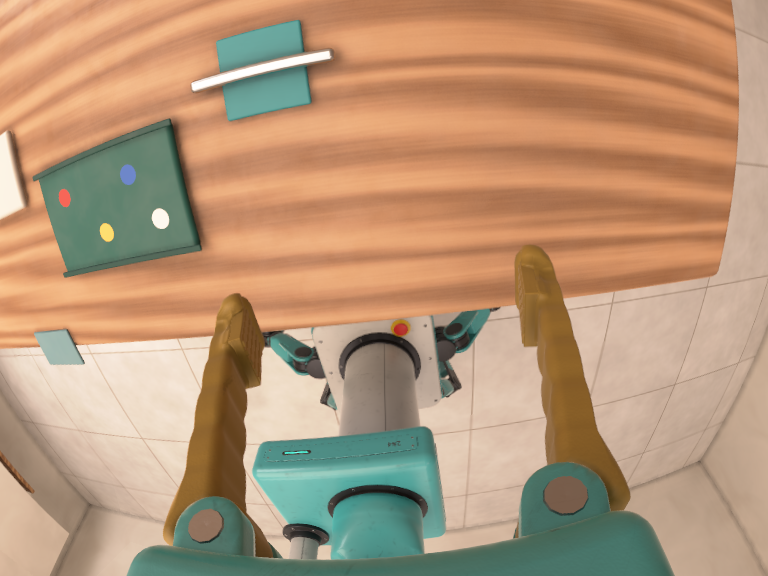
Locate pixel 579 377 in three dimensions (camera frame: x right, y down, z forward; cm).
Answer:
(5.4, 2.5, 9.2)

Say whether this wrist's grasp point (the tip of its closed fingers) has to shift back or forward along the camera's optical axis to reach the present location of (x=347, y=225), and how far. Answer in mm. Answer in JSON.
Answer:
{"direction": "forward", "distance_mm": 217}

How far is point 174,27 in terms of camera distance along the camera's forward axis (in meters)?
0.287

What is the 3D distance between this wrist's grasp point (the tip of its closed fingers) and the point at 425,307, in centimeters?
26.8

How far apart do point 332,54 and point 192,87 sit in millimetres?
144

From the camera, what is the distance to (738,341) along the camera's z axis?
1479mm

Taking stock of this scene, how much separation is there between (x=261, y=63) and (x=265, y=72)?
0.033ft

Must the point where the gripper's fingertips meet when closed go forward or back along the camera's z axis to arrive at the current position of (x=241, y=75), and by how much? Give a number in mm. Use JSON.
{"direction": "forward", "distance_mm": 125}

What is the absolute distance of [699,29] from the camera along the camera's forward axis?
269 mm

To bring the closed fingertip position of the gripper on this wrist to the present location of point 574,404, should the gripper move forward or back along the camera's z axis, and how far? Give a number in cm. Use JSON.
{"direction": "back", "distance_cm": 9.4}

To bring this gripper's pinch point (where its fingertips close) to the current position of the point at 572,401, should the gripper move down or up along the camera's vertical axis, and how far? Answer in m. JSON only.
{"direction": "down", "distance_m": 0.024}

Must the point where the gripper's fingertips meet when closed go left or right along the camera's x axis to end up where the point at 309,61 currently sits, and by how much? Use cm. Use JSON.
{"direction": "left", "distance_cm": 6.8}

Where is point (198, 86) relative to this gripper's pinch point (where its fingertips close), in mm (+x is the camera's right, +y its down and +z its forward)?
(-183, -204, 126)

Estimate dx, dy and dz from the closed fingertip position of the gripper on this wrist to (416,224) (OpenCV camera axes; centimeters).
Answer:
(3.5, -7.2, 21.7)

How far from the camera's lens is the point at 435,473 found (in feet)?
1.669

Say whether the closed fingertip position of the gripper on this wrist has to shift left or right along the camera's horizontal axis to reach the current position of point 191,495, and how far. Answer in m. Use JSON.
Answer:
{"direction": "left", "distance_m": 0.048}

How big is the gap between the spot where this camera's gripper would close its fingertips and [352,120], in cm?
24.1

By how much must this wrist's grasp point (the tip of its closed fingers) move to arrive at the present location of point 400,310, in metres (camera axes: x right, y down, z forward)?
(0.020, 0.022, 0.264)

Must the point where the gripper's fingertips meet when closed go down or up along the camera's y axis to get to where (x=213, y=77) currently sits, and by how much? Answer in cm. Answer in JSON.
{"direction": "up", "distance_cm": 21.0}
